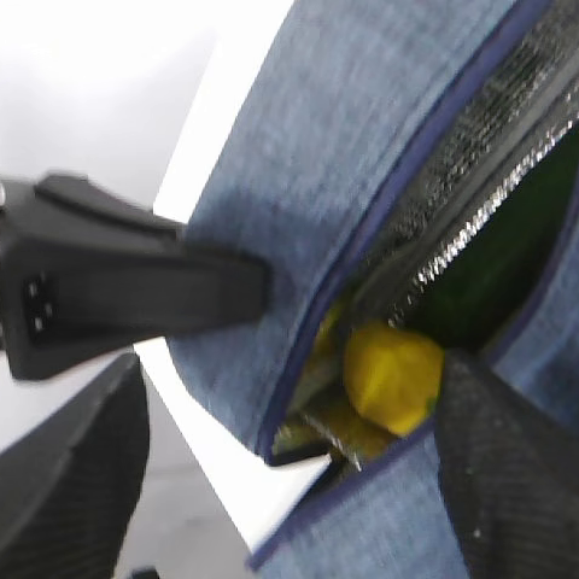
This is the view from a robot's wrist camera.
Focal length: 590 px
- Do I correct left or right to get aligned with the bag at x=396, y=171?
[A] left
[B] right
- B
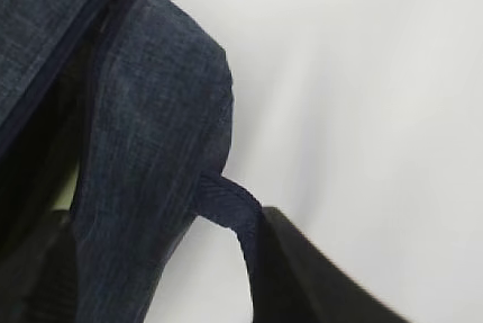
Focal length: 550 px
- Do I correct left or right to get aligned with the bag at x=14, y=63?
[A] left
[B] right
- A
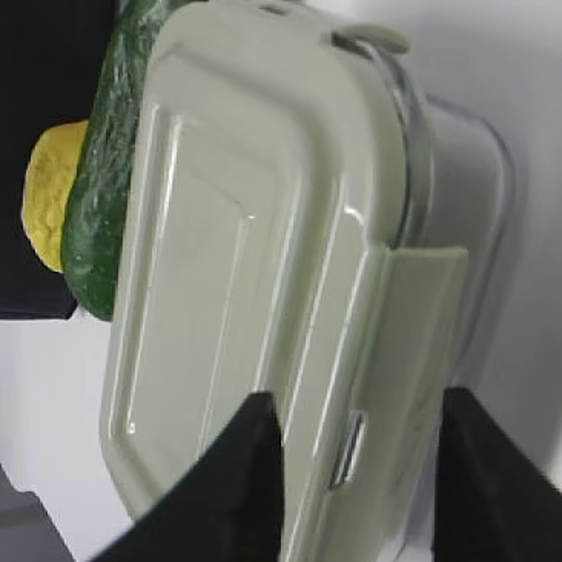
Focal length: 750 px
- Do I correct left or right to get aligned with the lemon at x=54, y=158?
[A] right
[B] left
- B
